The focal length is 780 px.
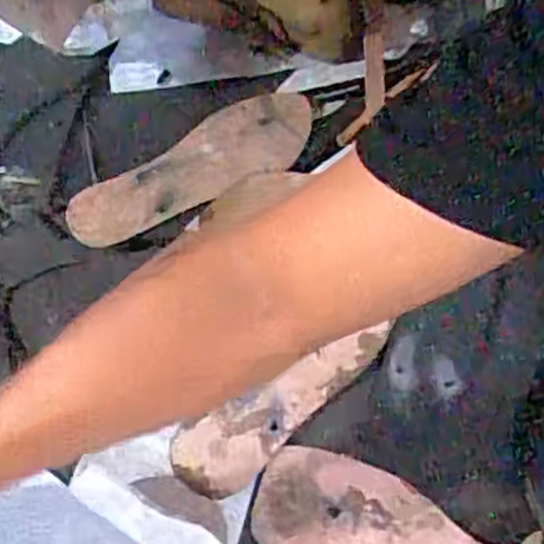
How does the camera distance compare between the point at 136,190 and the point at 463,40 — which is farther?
the point at 463,40

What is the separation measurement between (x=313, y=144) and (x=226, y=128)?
0.078m

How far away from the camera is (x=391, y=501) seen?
55.5cm

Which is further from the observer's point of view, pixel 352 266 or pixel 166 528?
pixel 166 528

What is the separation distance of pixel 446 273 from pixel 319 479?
275mm

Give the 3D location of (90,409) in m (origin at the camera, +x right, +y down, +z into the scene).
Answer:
(-0.090, 0.068, 0.379)

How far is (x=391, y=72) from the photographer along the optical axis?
2.384 feet

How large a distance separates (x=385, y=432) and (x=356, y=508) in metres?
0.064

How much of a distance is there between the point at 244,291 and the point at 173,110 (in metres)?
0.410

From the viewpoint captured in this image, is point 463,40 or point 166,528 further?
point 463,40

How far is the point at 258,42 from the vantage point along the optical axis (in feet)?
2.520

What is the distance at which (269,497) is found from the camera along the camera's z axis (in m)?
0.547

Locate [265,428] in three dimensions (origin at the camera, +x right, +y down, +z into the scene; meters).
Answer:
(-0.006, 0.113, 0.568)

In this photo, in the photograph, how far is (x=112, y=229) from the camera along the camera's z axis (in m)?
0.633

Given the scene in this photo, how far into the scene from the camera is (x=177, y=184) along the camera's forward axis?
0.655 meters

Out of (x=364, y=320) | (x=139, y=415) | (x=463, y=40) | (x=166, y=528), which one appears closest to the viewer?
(x=364, y=320)

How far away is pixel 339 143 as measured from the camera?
0.692 metres

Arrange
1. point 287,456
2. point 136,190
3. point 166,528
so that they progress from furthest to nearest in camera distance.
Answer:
point 136,190 > point 287,456 > point 166,528

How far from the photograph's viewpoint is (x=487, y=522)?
1.874 ft

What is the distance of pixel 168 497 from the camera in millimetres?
533

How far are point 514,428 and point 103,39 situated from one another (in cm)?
48.6

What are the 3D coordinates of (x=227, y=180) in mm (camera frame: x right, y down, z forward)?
(-38, -77, 658)

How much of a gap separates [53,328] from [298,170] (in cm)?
24.7
